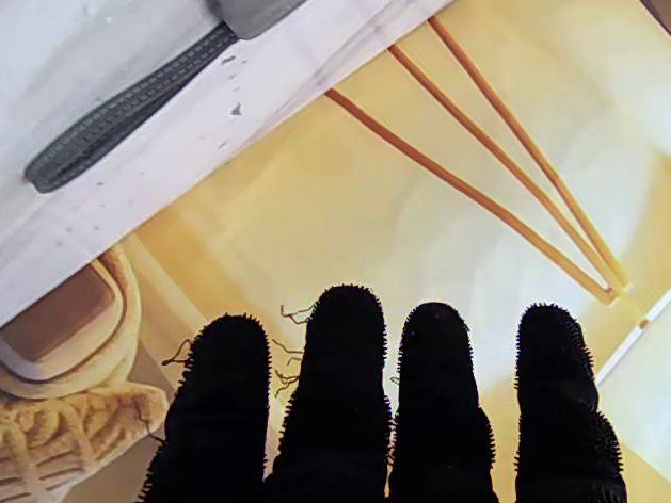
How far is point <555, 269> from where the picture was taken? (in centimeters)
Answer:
56.6 centimeters.
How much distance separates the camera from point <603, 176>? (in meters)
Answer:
0.603 meters.
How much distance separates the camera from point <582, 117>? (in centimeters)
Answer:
62.2 centimeters.
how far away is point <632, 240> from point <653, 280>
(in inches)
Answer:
1.9 inches.
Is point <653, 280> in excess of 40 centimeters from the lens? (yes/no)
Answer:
Yes.
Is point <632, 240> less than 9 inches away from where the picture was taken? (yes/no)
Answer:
No.
